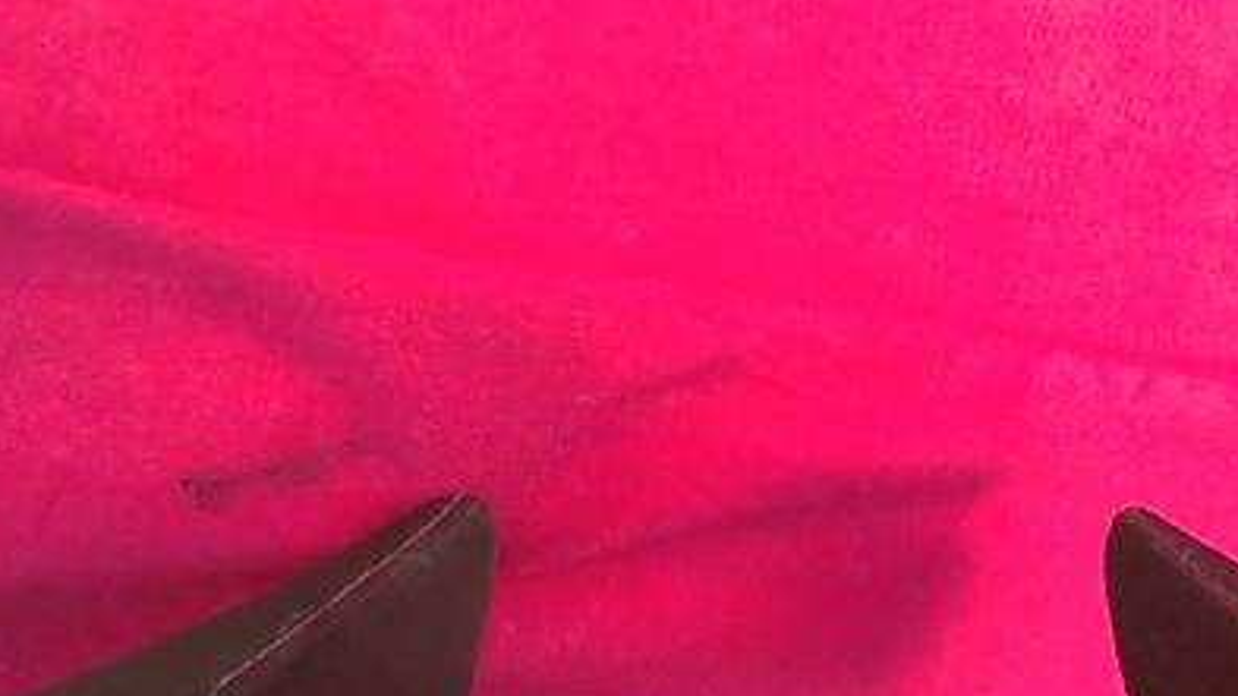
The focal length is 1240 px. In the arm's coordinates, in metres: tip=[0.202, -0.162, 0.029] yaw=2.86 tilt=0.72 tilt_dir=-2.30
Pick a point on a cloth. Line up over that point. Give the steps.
Cloth: at (817, 108)
Going straight down, the gripper lands at: (757, 507)
Error right in the image ~ 0.008 m
Error up in the image ~ 0.050 m
Image right, in the arm's axes = (cos(yaw), sin(yaw)) = (cos(2.86), sin(2.86)) = (-0.961, 0.278)
Image up, in the arm's axes = (-sin(yaw), cos(yaw)) = (-0.278, -0.961)
Move = error right * image right + error up * image up = 0.008 * (-0.961, 0.278) + 0.050 * (-0.278, -0.961) = (-0.022, -0.046) m
Goal = tip + move = (0.202, -0.162) + (-0.022, -0.046) = (0.180, -0.208) m
Length of the move = sqrt((-0.022)**2 + (-0.046)**2) = 0.051 m
Lined up to begin with (within 0.02 m)? 0.051 >= 0.02, so no
